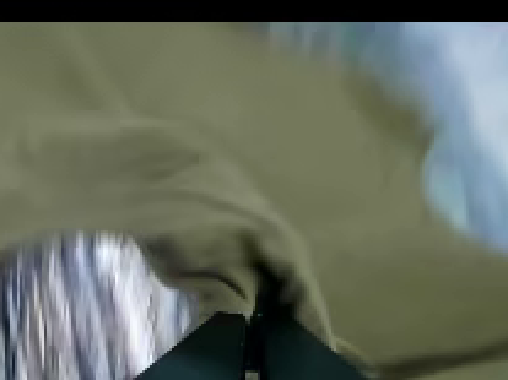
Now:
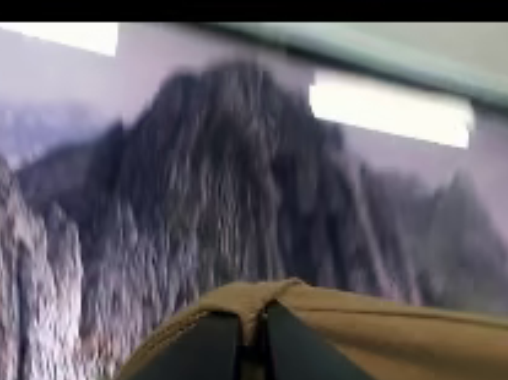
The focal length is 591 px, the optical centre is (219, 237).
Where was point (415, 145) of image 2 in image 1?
out of view
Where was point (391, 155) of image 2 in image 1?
out of view
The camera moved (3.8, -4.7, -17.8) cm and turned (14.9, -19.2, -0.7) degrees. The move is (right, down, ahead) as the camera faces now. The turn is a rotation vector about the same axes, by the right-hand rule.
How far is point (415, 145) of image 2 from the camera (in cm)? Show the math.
In image 1: out of view, so can't triangulate
Depth ≈ 92.0 cm
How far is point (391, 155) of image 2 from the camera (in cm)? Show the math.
In image 1: out of view, so can't triangulate
Depth ≈ 88.8 cm
